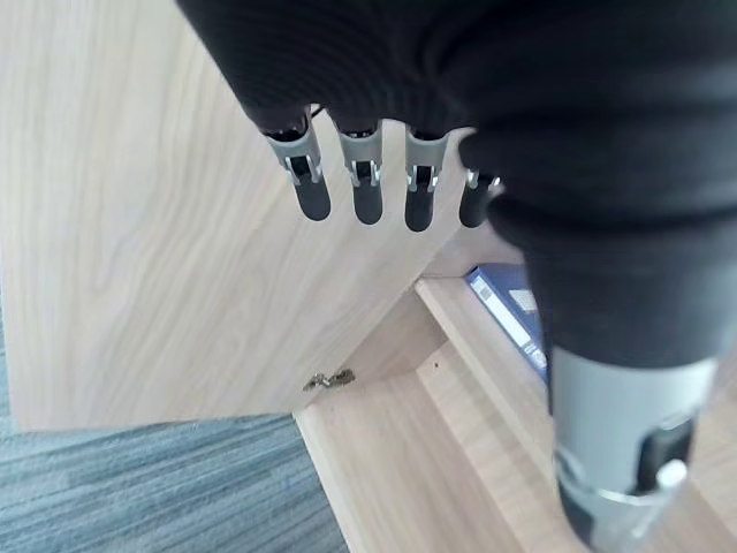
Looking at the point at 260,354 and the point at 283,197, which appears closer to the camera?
the point at 283,197

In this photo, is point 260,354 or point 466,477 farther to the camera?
point 466,477

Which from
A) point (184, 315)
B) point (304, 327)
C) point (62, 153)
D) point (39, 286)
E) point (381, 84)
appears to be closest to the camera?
point (381, 84)

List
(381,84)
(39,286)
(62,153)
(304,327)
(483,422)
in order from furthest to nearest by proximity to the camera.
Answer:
(483,422), (304,327), (39,286), (62,153), (381,84)

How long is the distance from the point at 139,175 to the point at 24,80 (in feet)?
0.23

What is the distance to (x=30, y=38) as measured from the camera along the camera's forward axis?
0.532 ft

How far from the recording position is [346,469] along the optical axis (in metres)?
0.59

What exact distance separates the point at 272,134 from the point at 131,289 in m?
0.26

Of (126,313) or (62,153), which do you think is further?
(126,313)

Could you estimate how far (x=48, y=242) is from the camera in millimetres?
245

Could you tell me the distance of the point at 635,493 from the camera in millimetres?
73

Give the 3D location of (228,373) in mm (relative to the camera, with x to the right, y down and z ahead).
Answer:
(-192, 99, 472)

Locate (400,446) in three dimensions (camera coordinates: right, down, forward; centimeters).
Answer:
(4.5, 26.9, 65.2)

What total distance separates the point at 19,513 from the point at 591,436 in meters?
0.59

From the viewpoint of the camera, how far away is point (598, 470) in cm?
7.5

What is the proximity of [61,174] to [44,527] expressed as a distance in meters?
0.42

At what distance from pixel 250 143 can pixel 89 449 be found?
47.2 cm

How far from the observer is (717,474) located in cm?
50.0

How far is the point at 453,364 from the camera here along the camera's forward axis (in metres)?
0.71

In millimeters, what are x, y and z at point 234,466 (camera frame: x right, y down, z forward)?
(-212, 253, 544)

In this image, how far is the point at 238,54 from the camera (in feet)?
0.23

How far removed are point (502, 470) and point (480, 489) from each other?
69 mm

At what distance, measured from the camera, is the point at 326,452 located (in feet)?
1.94
